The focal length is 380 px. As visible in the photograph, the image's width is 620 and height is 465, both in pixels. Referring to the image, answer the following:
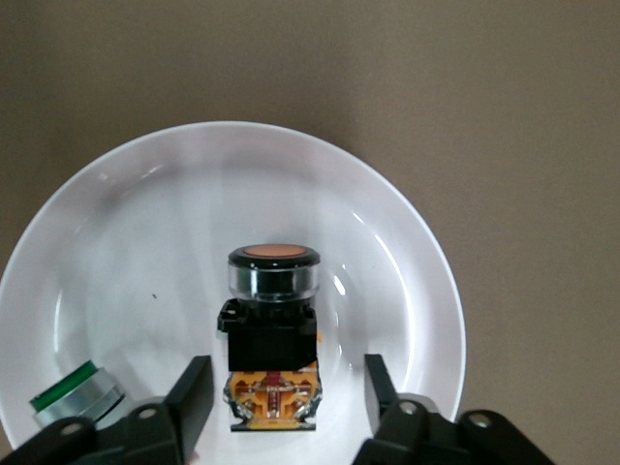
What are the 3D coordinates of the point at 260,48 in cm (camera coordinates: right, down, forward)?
(-2.2, -7.7, 15.4)

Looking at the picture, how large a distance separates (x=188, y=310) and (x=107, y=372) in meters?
0.04

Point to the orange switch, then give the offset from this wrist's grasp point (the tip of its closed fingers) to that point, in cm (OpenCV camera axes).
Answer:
(272, 330), offset (-0.3, -2.6, -3.2)

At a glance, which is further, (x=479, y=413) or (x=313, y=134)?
(x=313, y=134)

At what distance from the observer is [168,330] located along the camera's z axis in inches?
6.21

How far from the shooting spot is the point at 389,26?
15.5cm

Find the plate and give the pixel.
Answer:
(146, 243)

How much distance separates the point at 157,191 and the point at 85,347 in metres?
0.07

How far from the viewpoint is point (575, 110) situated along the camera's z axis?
0.16 meters

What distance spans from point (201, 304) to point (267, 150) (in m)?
0.07

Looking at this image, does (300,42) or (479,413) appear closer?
(479,413)

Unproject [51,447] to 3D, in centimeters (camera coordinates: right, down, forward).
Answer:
(-6.7, 5.5, 9.6)

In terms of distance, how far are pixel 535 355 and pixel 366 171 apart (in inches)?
4.59

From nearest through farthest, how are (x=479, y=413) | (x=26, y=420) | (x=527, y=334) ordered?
(x=479, y=413)
(x=26, y=420)
(x=527, y=334)

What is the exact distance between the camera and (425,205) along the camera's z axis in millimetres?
163

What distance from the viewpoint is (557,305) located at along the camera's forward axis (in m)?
0.17

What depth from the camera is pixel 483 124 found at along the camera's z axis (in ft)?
0.53

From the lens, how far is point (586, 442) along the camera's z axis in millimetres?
175

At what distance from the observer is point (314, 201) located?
154mm
